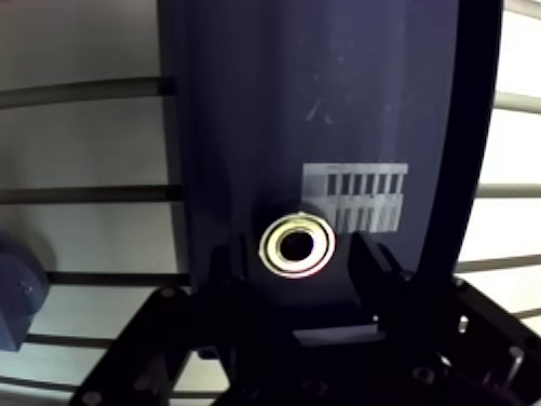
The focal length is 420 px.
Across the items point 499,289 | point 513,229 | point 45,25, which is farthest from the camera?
point 499,289

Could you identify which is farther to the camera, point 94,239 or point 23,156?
point 94,239

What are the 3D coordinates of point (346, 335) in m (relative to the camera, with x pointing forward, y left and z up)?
(0.198, -0.039, -0.066)

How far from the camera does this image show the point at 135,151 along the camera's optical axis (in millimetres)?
175

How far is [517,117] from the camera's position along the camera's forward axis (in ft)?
0.61

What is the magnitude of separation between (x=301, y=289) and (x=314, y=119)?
0.289 feet

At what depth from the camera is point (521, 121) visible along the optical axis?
0.19m

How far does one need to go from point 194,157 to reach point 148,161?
0.074 feet

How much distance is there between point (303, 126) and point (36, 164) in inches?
4.87

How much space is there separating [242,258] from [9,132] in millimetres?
127

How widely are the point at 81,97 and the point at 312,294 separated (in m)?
0.15

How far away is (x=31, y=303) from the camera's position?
19.5 cm

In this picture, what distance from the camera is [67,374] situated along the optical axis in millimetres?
236

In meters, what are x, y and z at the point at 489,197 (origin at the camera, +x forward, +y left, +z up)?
(0.209, -0.124, 0.004)

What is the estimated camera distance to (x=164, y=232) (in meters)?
0.20

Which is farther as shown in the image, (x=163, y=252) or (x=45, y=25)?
(x=163, y=252)

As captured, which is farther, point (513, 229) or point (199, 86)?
point (513, 229)

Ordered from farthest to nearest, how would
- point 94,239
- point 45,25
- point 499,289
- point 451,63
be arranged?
1. point 499,289
2. point 94,239
3. point 451,63
4. point 45,25

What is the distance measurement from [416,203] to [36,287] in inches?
7.89

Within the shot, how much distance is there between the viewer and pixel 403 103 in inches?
6.75

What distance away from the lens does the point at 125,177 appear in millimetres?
179

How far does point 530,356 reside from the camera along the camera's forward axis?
0.10 metres

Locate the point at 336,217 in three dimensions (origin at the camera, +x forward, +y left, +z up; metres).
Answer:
(0.194, -0.031, -0.007)
